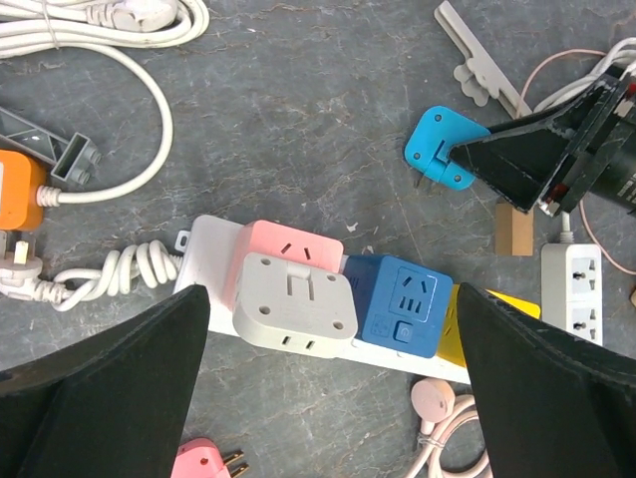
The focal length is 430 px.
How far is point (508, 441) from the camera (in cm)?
10.5
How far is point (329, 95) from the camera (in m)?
0.366
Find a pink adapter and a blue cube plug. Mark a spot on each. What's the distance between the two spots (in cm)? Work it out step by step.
Pink adapter: pixel (266, 239), depth ≈ 25.7 cm
Blue cube plug: pixel (402, 291), depth ≈ 28.7 cm
Gap across the image ≈ 9.2 cm
Depth gap = 28.7 − 25.7 = 3.0 cm
Distance = √(gap across the image² + depth gap²) = √(9.2² + 3.0²) = 9.7 cm
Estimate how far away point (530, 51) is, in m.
0.441
